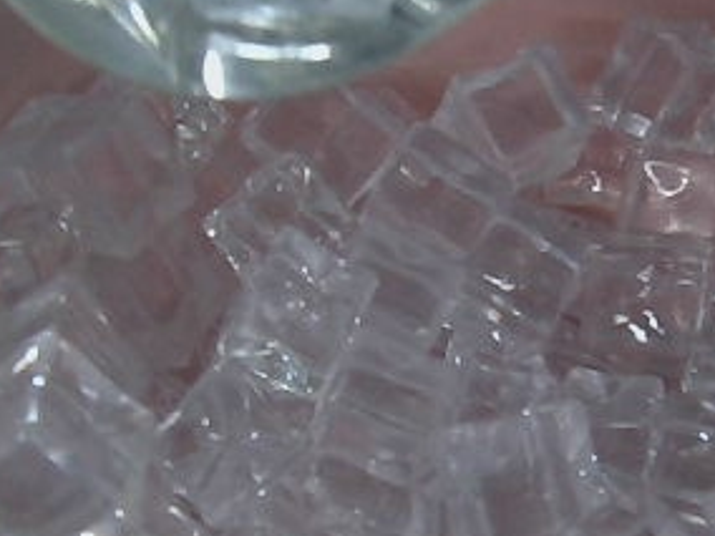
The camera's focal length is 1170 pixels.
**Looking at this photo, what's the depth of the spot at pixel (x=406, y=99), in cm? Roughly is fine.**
24 cm

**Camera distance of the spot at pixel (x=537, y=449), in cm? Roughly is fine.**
18 cm

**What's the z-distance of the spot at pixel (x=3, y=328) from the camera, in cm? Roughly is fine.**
17 cm

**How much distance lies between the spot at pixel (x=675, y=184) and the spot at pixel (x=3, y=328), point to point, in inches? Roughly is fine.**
5 in

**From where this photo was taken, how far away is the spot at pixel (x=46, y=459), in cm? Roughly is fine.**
16 cm

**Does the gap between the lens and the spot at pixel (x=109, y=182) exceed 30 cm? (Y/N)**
N

